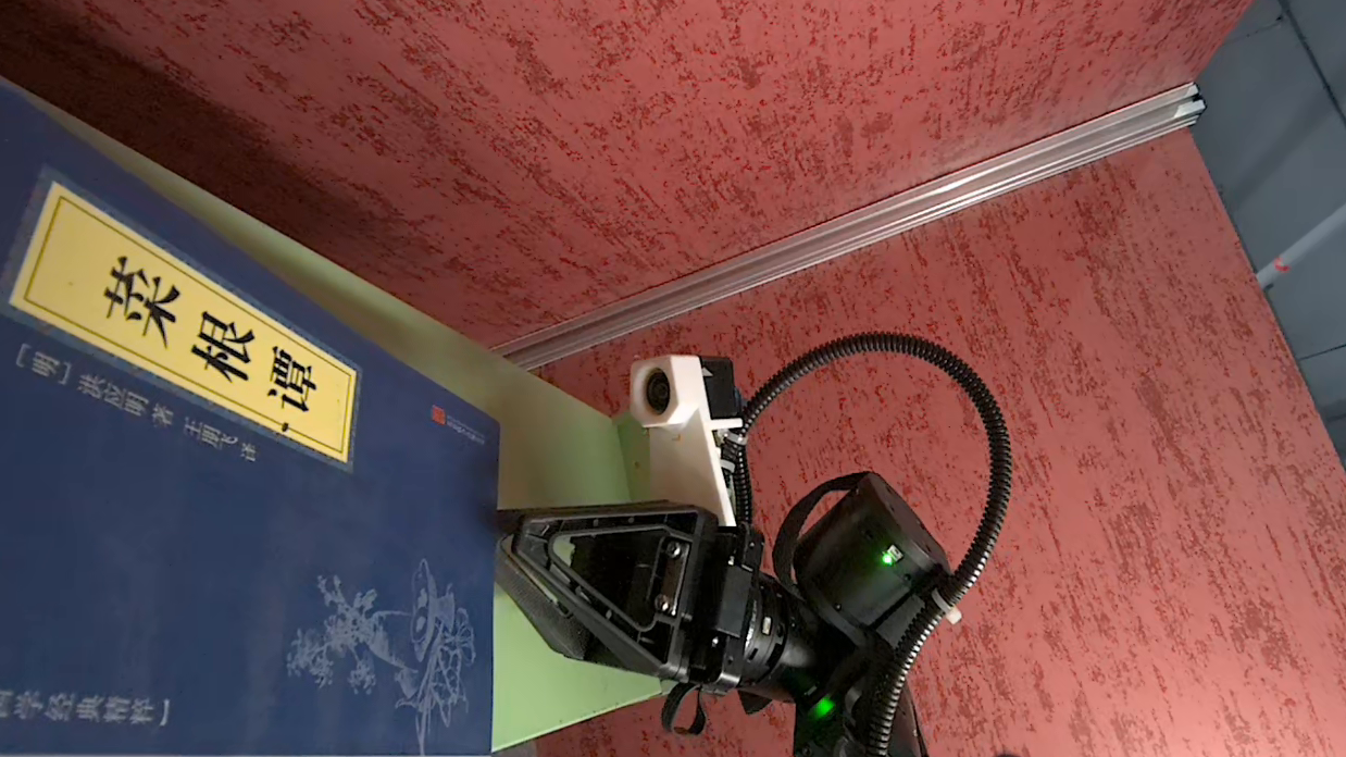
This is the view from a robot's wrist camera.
Measured from the camera, the yellow title label at 98,284 is 16.0 centimetres away.
In reality, the yellow title label at 98,284 is 2.6 centimetres wide.
The overall length of the yellow title label at 98,284 works out to 9.0 centimetres.
The distance from the camera to the blue book at 113,565 is 15.3 centimetres.
